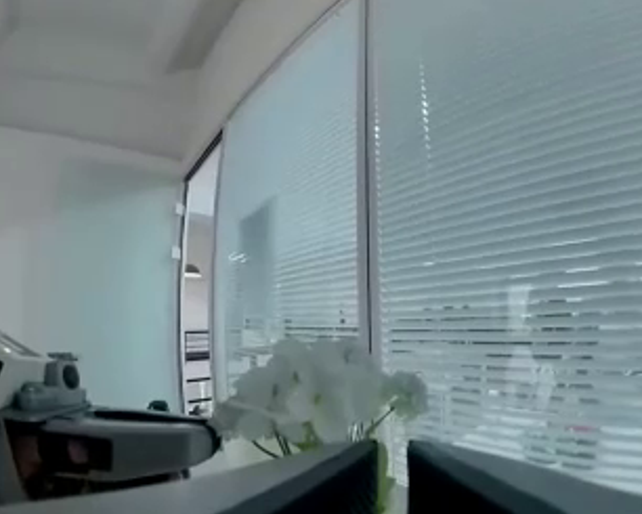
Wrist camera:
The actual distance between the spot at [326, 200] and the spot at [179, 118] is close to 233 cm.
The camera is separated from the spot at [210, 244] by 176 cm.
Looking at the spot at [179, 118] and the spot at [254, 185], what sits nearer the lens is the spot at [254, 185].
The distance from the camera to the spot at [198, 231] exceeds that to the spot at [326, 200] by 158 cm.
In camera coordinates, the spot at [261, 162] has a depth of 134 cm.
